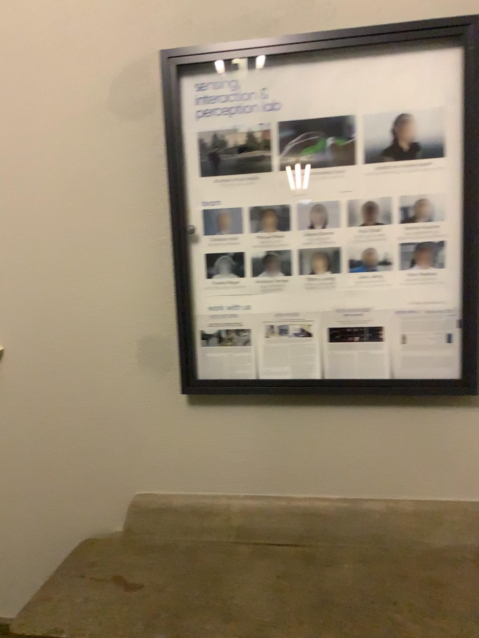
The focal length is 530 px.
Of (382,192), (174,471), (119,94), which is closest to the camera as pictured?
(382,192)

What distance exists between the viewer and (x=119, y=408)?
192 centimetres

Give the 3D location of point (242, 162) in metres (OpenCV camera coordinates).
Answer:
(0.01, -0.49, 1.73)

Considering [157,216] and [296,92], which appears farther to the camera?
[157,216]

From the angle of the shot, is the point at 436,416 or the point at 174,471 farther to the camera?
the point at 174,471

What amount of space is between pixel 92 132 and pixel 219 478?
50.8 inches

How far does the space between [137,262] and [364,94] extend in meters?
0.92

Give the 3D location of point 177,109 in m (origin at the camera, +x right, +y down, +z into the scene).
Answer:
(-0.20, -0.65, 1.70)

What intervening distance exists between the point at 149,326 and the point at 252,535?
2.65ft

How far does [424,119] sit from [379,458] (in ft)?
3.62

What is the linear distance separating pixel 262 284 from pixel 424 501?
902 mm

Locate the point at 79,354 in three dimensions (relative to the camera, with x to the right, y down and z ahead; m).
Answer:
(-0.58, 0.15, 1.92)

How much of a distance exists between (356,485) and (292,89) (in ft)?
4.36

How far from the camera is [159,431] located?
75.1 inches

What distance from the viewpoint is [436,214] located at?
1648mm

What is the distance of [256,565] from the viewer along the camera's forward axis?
1.68 meters

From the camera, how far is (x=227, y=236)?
1.77m

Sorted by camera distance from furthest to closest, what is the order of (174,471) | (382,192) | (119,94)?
(174,471), (119,94), (382,192)

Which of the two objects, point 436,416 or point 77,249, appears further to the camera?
point 77,249

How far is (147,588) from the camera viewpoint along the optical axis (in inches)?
63.1

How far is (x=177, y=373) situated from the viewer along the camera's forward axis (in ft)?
6.12

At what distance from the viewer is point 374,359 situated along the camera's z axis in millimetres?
1729

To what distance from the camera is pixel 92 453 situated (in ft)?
6.44
